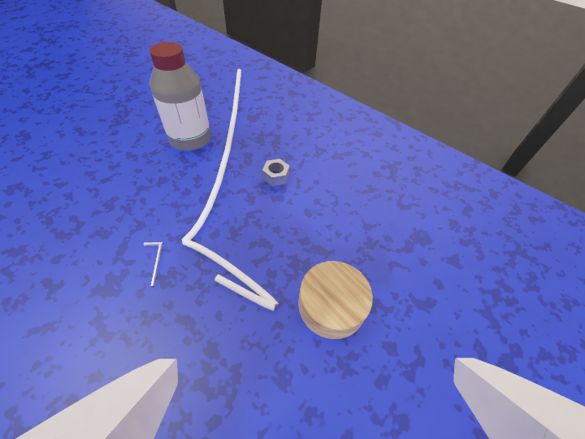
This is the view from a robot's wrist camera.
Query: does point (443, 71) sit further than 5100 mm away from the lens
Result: no
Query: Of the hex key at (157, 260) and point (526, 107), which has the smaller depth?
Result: The hex key at (157, 260), I think.
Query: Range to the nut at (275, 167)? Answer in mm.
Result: The depth is 338 mm.
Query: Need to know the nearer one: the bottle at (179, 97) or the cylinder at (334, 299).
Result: The cylinder, it seems.
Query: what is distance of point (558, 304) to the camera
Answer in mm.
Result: Close to 262 mm.
